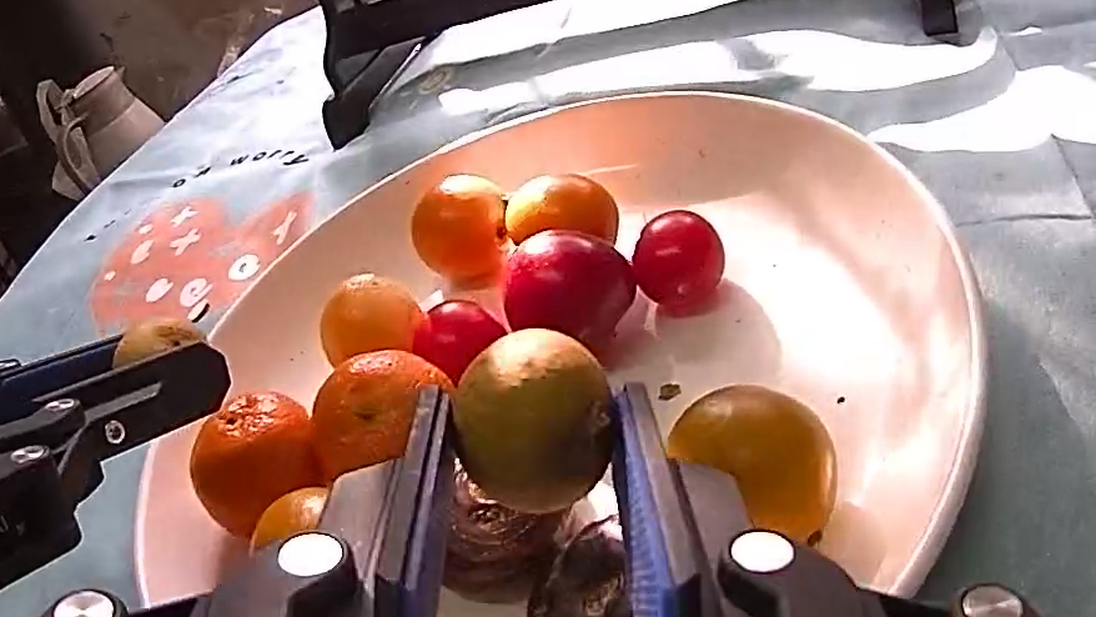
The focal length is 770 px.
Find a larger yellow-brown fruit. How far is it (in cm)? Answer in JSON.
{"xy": [531, 411], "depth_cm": 11.3}
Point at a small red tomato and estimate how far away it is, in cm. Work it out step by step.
Location: (675, 259)
Opposite edges: (645, 226), (713, 294)
Size in the image = √((713 − 645)² + (294 − 226)²) = 96 px
Real size ≈ 2.9 cm
Depth = focal length × real size ÷ size in the image = 770 × 2.9 ÷ 96 = 23.3 cm
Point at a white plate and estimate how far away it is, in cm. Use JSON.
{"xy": [849, 297], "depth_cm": 20.9}
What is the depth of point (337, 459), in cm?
19.8
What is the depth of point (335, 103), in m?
0.458
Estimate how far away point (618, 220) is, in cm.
25.7
